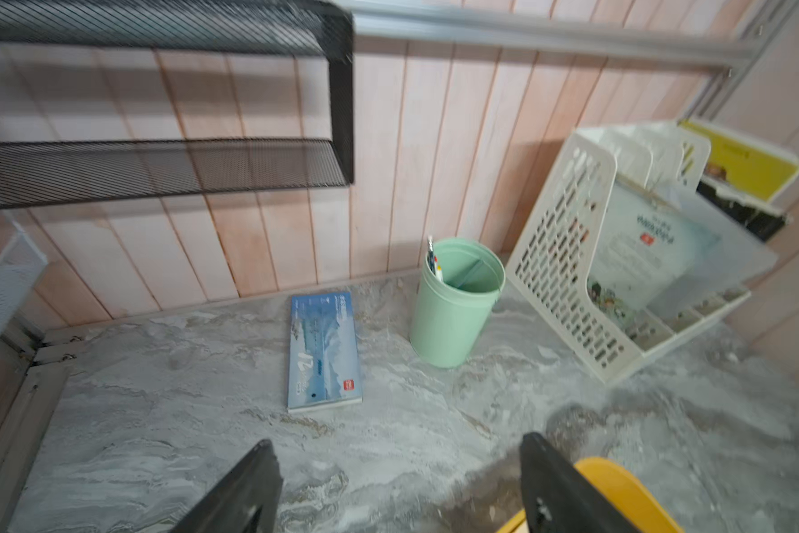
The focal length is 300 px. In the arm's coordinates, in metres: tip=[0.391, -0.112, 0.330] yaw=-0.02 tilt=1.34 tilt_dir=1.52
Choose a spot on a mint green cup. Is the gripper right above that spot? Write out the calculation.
Mint green cup: at (450, 315)
Going straight down, the gripper lands: below the image
Gap right in the image: about 0.086 m
Gap up in the image: about 0.223 m
Image right, in the arm's axes = (cos(yaw), sin(yaw)) = (cos(-0.02), sin(-0.02)) = (1.000, -0.020)
Image up, in the arm's axes = (-sin(yaw), cos(yaw)) = (0.020, 1.000)
Move = gap right * image right + gap up * image up = 0.086 * (1.000, -0.020) + 0.223 * (0.020, 1.000) = (0.090, 0.221) m
Goal = tip + move = (0.391, -0.112) + (0.090, 0.221) = (0.481, 0.109) m
Length of the move = sqrt(0.090^2 + 0.221^2) = 0.239 m
Lined up (within 0.02 m)? 0.239 >= 0.02, so no
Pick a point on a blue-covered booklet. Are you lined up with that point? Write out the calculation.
Blue-covered booklet: at (324, 380)
Going straight down, the gripper lands: below the image
Gap right in the image: about -0.071 m
Gap up in the image: about 0.186 m
Image right, in the arm's axes = (cos(yaw), sin(yaw)) = (cos(-0.02), sin(-0.02)) = (1.000, -0.020)
Image up, in the arm's axes = (-sin(yaw), cos(yaw)) = (0.020, 1.000)
Move = gap right * image right + gap up * image up = -0.071 * (1.000, -0.020) + 0.186 * (0.020, 1.000) = (-0.067, 0.187) m
Goal = tip + move = (0.391, -0.112) + (-0.067, 0.187) = (0.324, 0.075) m
Length of the move = sqrt((-0.067)^2 + 0.187^2) = 0.199 m
Lined up (within 0.02 m)? 0.199 >= 0.02, so no
